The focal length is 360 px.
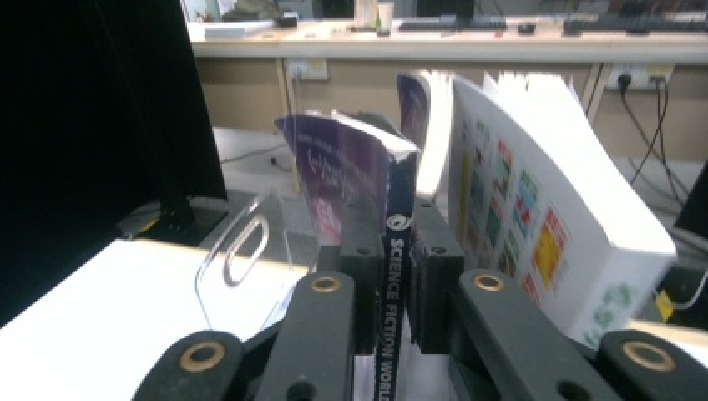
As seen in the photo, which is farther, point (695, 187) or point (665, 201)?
point (665, 201)

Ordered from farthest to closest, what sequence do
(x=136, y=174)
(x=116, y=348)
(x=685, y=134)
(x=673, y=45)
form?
(x=136, y=174) → (x=685, y=134) → (x=673, y=45) → (x=116, y=348)

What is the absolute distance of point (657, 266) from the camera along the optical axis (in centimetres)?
10.4

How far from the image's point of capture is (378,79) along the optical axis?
147.6 cm

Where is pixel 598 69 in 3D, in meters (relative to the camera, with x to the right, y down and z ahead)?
(0.842, -0.454, 1.238)

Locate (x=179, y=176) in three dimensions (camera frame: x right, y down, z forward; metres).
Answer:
(-0.735, -0.105, 1.525)

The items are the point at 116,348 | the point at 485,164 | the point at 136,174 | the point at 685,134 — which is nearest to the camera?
the point at 485,164

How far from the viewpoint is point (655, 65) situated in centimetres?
117.1

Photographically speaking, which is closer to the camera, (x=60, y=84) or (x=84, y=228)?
(x=60, y=84)

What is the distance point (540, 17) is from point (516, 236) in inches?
71.33

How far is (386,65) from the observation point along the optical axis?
1.436m

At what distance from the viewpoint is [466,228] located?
27.6cm

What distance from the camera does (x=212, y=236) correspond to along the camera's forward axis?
1.576m

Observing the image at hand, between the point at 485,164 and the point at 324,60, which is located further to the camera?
the point at 324,60

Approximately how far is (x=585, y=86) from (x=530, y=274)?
4.616 feet

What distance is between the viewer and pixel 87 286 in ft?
1.550

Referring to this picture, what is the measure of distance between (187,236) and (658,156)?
1.869 metres

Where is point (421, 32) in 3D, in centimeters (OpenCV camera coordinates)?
(27.9, -69.3, 148.6)

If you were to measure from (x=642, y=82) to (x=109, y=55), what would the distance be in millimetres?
1803

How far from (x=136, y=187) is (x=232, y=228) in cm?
151.8

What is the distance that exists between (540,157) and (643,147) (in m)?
1.521

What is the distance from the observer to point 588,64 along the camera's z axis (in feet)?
4.068

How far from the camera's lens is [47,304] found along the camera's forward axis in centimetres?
44.8
